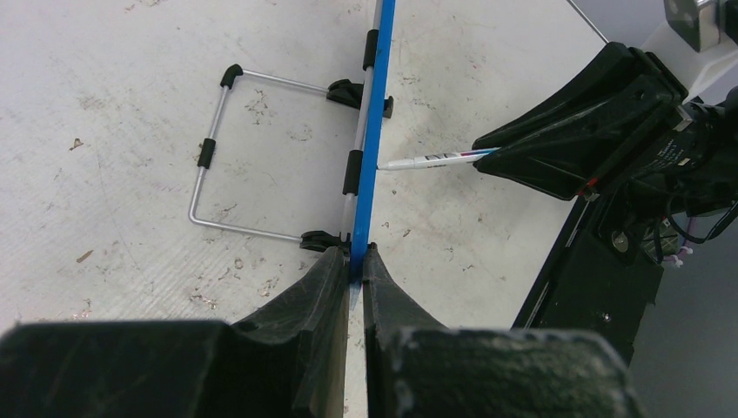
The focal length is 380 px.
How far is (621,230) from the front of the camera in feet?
1.625

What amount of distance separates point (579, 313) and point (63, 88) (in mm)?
565

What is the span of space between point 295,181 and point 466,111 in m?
0.236

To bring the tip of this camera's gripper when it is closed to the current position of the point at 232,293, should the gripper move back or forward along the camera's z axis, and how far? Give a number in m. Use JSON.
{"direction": "forward", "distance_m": 0.165}

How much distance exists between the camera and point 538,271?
43.9 cm

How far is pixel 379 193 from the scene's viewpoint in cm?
38.8

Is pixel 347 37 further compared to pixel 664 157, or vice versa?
pixel 347 37

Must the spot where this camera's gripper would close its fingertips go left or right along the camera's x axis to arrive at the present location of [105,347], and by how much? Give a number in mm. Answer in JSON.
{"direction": "left", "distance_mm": 18}

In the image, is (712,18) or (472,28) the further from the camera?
(472,28)

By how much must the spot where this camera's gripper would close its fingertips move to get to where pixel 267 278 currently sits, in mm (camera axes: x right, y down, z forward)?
(-81, 39, 178)

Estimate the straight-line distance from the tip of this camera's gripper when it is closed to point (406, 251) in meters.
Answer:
0.239

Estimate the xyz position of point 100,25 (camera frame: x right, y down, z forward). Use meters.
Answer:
(-0.236, -0.167, 0.330)

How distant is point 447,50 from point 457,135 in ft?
0.391

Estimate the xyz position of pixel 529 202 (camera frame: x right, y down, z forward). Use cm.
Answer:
(20.0, -1.4, 46.1)

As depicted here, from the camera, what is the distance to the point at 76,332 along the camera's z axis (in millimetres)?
34

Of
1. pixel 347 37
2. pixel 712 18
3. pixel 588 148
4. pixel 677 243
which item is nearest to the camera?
pixel 712 18

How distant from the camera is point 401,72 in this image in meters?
0.440

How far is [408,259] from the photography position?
0.382m

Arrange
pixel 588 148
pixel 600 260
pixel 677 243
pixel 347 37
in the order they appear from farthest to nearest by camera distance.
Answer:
pixel 677 243
pixel 600 260
pixel 347 37
pixel 588 148

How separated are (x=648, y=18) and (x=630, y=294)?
1.533 ft

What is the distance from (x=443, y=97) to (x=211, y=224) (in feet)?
0.986

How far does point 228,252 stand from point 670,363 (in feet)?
1.812

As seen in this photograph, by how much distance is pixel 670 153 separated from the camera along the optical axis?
0.267m

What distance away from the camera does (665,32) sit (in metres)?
0.248

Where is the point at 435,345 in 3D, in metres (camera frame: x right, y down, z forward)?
(0.006, 0.012, 0.033)

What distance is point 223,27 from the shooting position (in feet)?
1.222
